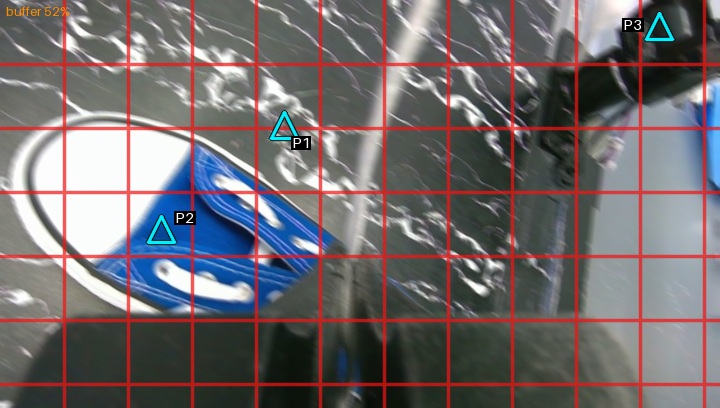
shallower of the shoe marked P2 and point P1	The shoe marked P2.
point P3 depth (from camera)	34.0 centimeters.
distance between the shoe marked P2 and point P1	11.7 centimeters.
